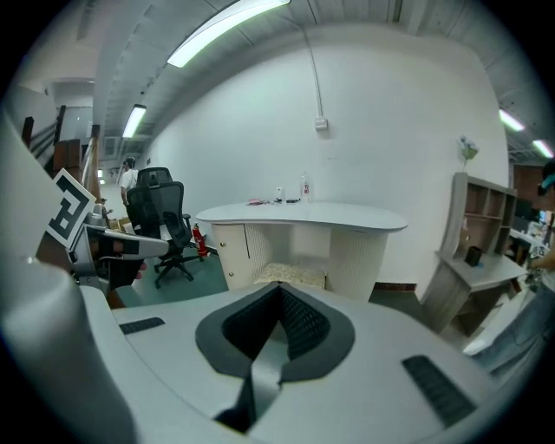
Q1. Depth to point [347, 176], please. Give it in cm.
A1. Depth: 83.2 cm.

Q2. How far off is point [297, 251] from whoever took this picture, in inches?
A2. It's roughly 44.7 in from the lens.

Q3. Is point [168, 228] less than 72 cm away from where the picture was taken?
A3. No

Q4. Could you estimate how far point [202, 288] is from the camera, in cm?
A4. The camera is 112.0 cm from point [202, 288].

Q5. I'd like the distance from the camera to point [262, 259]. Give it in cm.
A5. 80.1 cm or so.

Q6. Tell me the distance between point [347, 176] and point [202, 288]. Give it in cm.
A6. It's about 161.6 cm.

